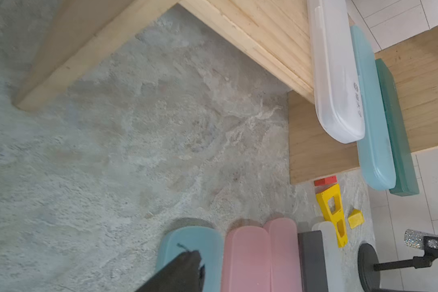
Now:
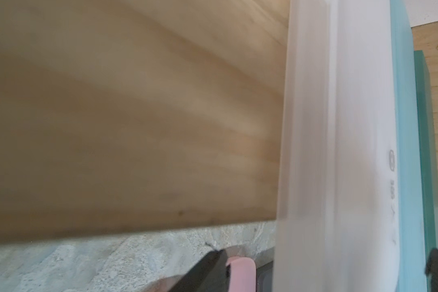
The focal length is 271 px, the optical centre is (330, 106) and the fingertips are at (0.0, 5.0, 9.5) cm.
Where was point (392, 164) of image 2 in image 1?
[356, 89]
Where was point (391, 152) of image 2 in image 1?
[354, 84]
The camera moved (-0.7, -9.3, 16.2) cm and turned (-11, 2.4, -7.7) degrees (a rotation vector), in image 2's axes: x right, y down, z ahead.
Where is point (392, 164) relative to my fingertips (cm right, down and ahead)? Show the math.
In image 1: (356, 89)
Lens distortion: small
With the camera's turn undone = (356, 89) rotated by (11, -2.4, 7.7) degrees = (351, 39)
Disparity in y = 39 - 164 = -125 px
Pixels from centre = 39 - 106 = -67 px
Depth = (focal length × move down - pixels from centre × move ahead) / disparity = (271 × (-9.3) - (-67) × 16.2) / (-125) = (-2520.3 - (-1085.4)) / (-125) = -1434.9 / (-125) = 11.5 cm
Right of the camera = (x - centre x) × depth / focal length = (392 - 330) × 11.5 / 271 = 2.6 cm
Down from the camera = (y - centre y) × depth / focal length = (164 - 106) × 11.5 / 271 = 2.5 cm
From the fingertips = (right, down, depth) - fingertips = (2.6, 2.5, 11.5) - (0.0, 5.0, 9.5) = (2.6, -2.5, 2.0) cm
Would closing now pinch that exact spot? no
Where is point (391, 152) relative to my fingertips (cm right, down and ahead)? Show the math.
In image 1: (354, 84)
Lens distortion: small
With the camera's turn undone = (354, 84) rotated by (11, -2.4, 7.7) degrees = (350, 33)
Disparity in y = 33 - 152 = -119 px
Pixels from centre = 33 - 106 = -73 px
Depth = (focal length × move down - pixels from centre × move ahead) / disparity = (271 × (-9.3) - (-73) × 16.2) / (-119) = (-2520.3 - (-1182.6)) / (-119) = -1337.7 / (-119) = 11.2 cm
Right of the camera = (x - centre x) × depth / focal length = (391 - 330) × 11.2 / 271 = 2.5 cm
Down from the camera = (y - centre y) × depth / focal length = (152 - 106) × 11.2 / 271 = 1.9 cm
From the fingertips = (right, down, depth) - fingertips = (2.5, 1.9, 11.2) - (0.0, 5.0, 9.5) = (2.5, -3.1, 1.7) cm
Would closing now pinch that exact spot? no
